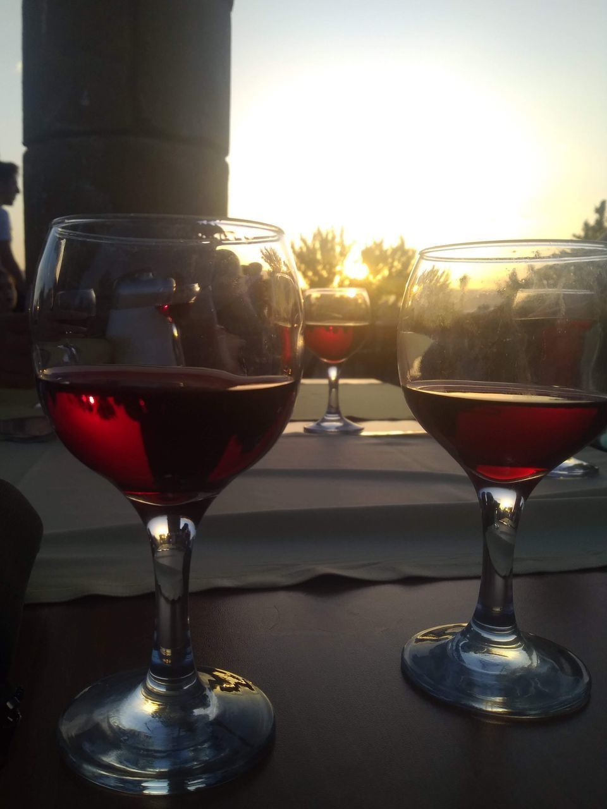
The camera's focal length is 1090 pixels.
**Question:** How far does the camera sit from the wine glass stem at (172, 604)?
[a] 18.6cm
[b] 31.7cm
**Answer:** b

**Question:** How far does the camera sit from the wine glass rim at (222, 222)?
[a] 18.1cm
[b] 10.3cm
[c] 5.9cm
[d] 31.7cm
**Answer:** d

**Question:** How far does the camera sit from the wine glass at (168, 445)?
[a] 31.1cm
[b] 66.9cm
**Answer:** a

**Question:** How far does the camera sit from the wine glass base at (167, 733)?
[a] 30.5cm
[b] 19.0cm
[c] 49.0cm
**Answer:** a

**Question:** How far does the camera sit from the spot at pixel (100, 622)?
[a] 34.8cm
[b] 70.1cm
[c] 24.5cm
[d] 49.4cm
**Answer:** a

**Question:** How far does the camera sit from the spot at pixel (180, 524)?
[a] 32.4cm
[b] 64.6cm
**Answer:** a

